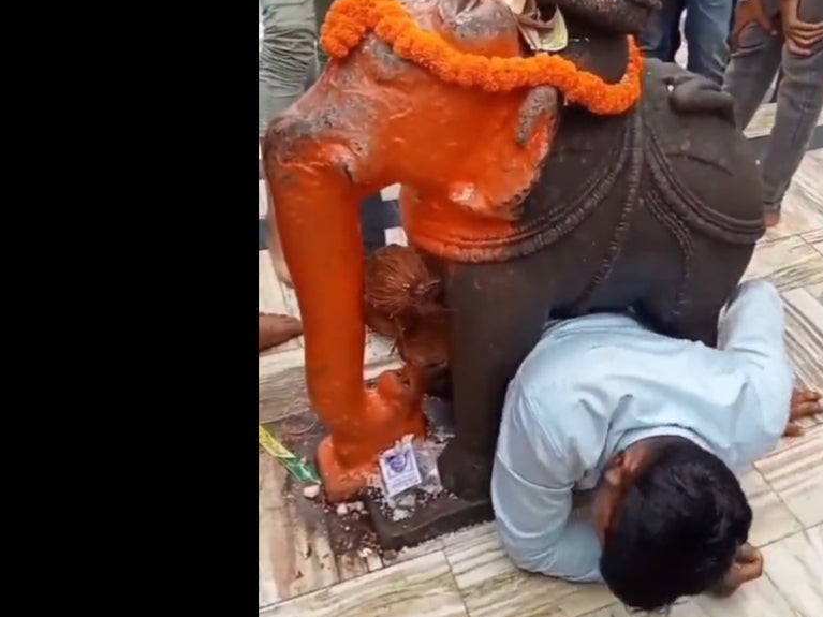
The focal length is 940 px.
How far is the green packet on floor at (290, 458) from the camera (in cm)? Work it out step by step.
Opposite edges: (258, 432), (319, 483)
Physical size ≈ 13.2 cm
Apparent size = √((319 - 258)² + (483 - 432)²) = 80 px
Depth = focal length · physical size / apparent size = 940 · 13.2 / 80 = 155.1 cm
